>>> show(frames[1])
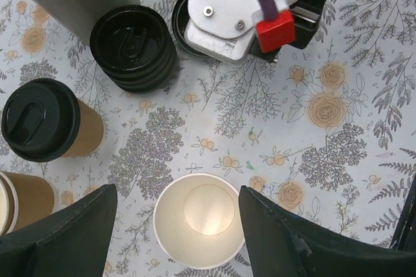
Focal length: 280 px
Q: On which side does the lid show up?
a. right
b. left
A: b. left
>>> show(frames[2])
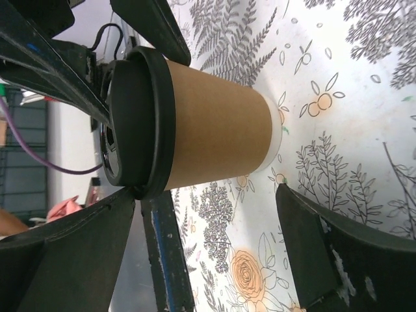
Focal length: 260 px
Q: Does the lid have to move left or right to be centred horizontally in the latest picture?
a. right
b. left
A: a. right
